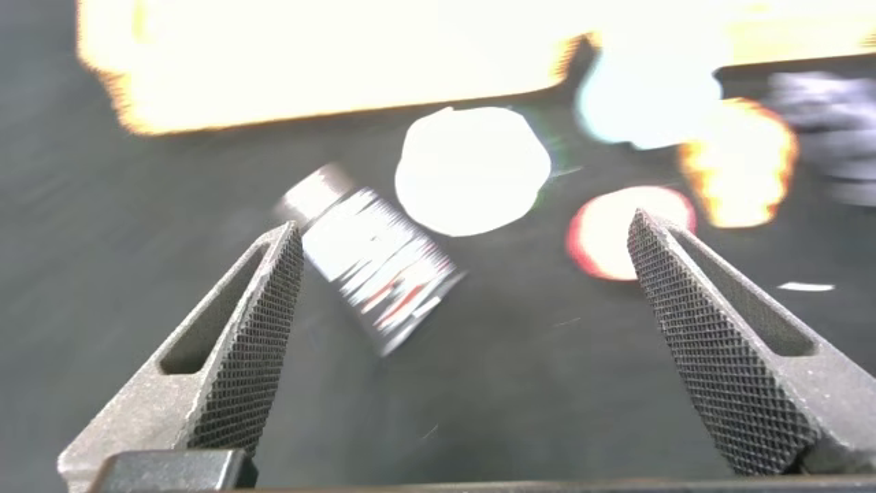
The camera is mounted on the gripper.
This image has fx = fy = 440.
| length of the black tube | 147 mm. |
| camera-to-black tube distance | 333 mm. |
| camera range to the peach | 325 mm. |
